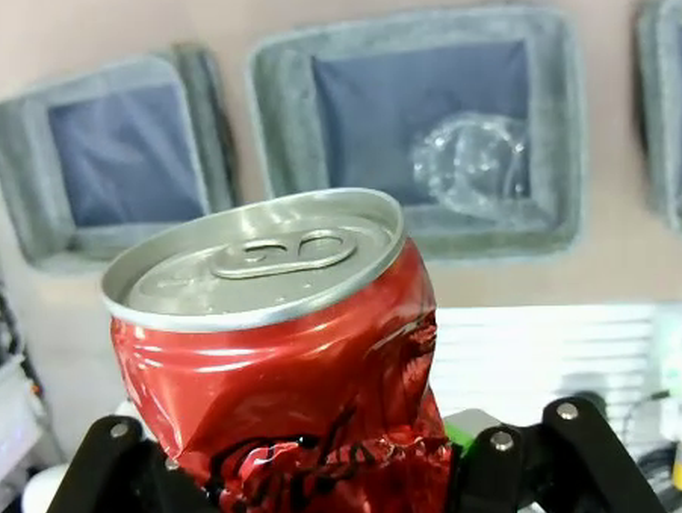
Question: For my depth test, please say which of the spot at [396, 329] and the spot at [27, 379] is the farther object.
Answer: The spot at [27, 379] is further away.

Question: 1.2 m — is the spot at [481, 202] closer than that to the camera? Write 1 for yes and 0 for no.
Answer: 1

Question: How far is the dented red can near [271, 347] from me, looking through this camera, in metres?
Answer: Looks like 0.098 m.

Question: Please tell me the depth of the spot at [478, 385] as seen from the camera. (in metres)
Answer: Its depth is about 0.811 m.

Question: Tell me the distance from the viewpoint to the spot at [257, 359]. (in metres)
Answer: Maybe 0.097 m.

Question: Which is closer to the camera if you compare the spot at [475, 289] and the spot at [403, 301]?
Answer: Pretty sure it's the spot at [403, 301].

